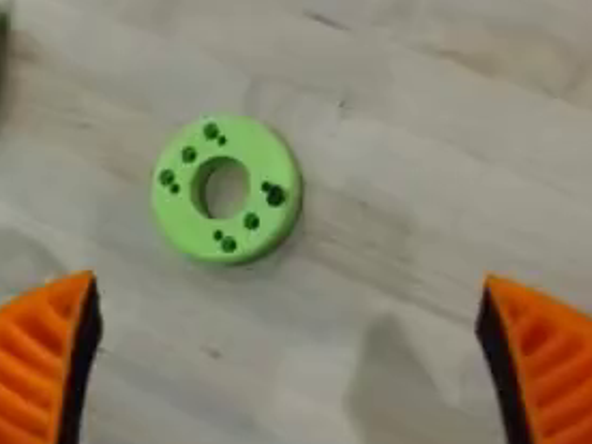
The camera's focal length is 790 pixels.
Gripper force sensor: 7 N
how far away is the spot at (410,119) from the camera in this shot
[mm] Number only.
464

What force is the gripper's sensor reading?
7 N

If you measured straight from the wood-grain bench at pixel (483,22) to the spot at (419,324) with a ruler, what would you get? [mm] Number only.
178

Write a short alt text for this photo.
A round part with a central hole lies on a pale wooden surface between two gripper fingers.

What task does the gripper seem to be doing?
Probably approaching an object to pick it up

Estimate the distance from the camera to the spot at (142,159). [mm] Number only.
502

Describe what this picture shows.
Seen from a gripper's camera, a light green ring with small dark holes or dots sits on a wood-grain surface, with orange ribbed fingers at the lower corners.

